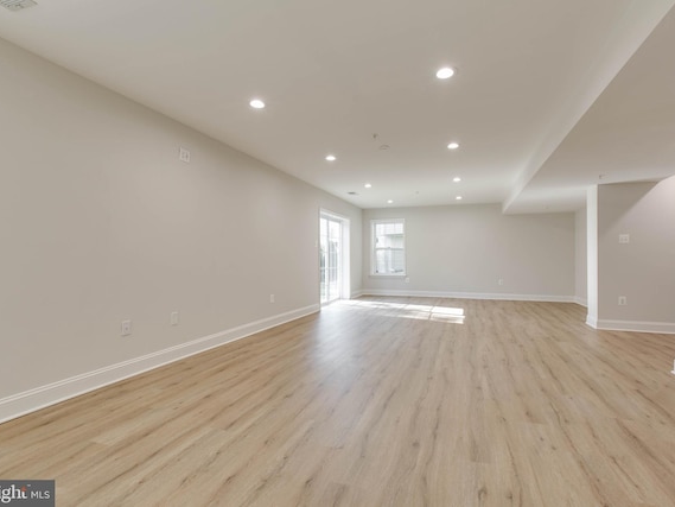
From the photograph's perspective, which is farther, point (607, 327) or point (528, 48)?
point (607, 327)

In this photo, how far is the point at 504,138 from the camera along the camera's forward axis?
157 inches

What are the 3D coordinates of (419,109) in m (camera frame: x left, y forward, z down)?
(-0.81, 3.27, -1.41)

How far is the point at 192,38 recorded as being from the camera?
2.32 metres

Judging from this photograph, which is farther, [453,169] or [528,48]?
[453,169]

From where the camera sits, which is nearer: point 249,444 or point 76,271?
point 249,444

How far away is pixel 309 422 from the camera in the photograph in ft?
7.50

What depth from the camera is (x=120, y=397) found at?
276cm

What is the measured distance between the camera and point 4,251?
2.41 meters

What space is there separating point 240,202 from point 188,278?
137 cm

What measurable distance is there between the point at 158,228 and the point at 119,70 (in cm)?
143

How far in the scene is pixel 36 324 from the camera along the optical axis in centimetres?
258

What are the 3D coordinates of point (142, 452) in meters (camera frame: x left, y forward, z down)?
(1.10, 1.96, 1.13)

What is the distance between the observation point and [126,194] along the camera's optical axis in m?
3.23

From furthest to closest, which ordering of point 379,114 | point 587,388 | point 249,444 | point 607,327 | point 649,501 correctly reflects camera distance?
point 607,327 → point 379,114 → point 587,388 → point 249,444 → point 649,501

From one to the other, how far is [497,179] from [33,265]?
257 inches

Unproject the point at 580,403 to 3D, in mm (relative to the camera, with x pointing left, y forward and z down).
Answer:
(-1873, 2495, 1149)

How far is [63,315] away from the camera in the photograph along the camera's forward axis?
108 inches

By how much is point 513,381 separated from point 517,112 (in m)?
2.59

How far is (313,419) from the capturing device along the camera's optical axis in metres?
2.32

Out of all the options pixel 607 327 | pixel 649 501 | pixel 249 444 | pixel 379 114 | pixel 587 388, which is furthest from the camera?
pixel 607 327

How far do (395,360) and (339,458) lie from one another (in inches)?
73.9

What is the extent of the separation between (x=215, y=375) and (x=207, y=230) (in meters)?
1.77
